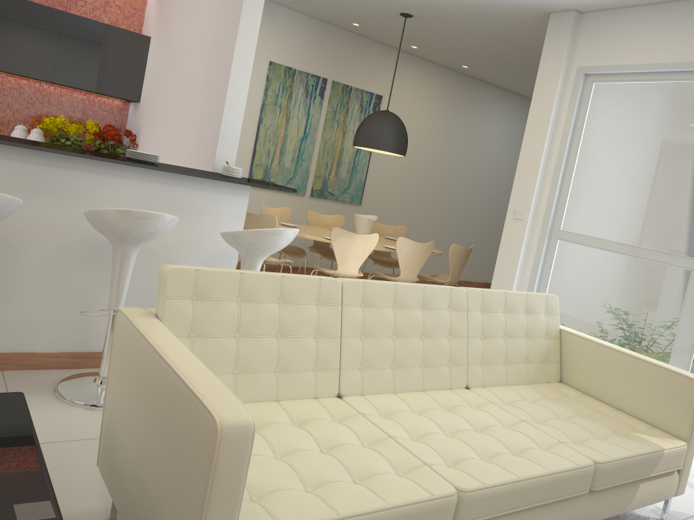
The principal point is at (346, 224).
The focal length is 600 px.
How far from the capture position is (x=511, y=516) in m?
2.15

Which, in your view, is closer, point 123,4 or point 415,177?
point 123,4

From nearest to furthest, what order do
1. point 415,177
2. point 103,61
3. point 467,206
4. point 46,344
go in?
point 46,344, point 103,61, point 415,177, point 467,206

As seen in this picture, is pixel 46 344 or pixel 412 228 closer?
pixel 46 344

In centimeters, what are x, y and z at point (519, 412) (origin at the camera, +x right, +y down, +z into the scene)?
(80, 88, 279)

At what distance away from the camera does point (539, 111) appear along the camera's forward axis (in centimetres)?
545

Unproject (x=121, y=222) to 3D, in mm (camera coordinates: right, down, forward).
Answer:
(-1083, -11, 2883)

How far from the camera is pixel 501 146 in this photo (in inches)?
377

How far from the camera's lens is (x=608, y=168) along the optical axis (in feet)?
16.4

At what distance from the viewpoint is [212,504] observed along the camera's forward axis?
4.70 ft

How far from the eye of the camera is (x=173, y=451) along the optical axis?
1615mm

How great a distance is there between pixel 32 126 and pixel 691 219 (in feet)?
19.1

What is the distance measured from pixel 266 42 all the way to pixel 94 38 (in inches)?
79.1

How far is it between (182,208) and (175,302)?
154 cm

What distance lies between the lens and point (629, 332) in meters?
4.70

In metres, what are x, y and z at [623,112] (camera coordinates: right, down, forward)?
(2.28, -0.93, 4.96)

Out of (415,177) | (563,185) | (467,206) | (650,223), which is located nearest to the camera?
(650,223)

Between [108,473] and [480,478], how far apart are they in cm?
127

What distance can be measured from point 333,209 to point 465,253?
84.9 inches

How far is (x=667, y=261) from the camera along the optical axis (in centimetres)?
452

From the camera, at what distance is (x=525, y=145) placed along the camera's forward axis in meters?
5.53

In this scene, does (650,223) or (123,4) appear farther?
(123,4)

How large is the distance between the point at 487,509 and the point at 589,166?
12.5ft
